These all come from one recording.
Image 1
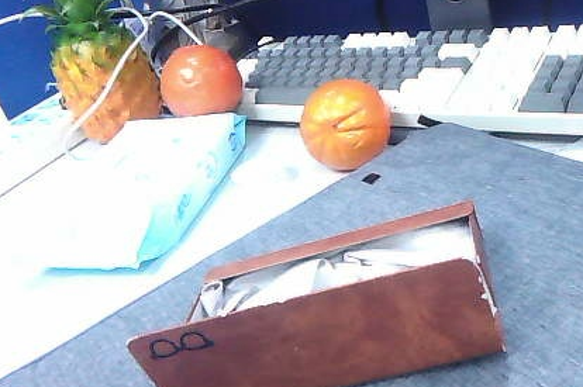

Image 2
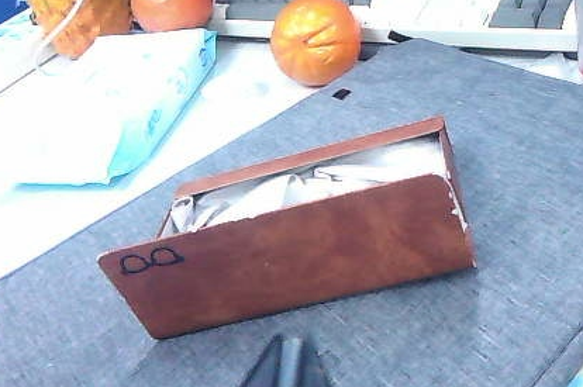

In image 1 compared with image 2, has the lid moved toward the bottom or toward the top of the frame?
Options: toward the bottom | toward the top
toward the bottom

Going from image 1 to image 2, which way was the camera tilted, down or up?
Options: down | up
down

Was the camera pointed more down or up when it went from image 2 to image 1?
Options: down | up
up

